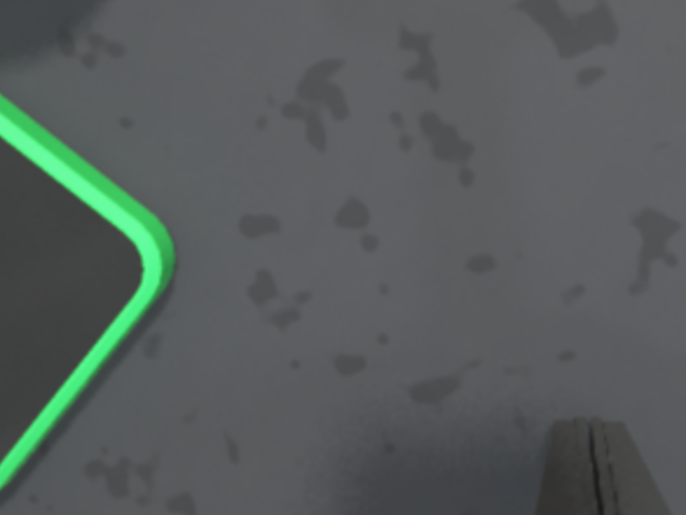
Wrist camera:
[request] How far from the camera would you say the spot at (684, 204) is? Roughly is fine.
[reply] About 5 inches.
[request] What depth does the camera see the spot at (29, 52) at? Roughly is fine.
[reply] About 6 inches.
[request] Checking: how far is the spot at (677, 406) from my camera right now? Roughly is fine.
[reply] About 5 inches.
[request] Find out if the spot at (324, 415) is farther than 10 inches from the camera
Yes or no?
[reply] No.
